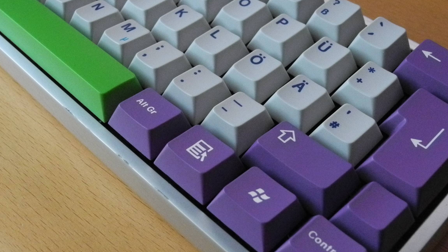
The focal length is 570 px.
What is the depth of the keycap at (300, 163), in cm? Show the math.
Edge pixels: (259, 137), (344, 202)
Real span ≈ 3.1 cm
Span in the image = √((344 - 259)² + (202 - 137)²) = 107 px
Distance from the camera = focal length × real span / span in the image = 570 × 3.1 / 107 = 16.5 cm
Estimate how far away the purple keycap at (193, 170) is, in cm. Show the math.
Edge pixels: (172, 139), (225, 185)
Real span ≈ 2.1 cm
Span in the image = √((225 - 172)² + (185 - 139)²) = 70 px
Distance from the camera = focal length × real span / span in the image = 570 × 2.1 / 70 = 17.1 cm
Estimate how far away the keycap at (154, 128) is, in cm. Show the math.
Edge pixels: (125, 100), (170, 140)
Real span ≈ 2.0 cm
Span in the image = √((170 - 125)² + (140 - 100)²) = 60 px
Distance from the camera = focal length × real span / span in the image = 570 × 2.0 / 60 = 19.0 cm
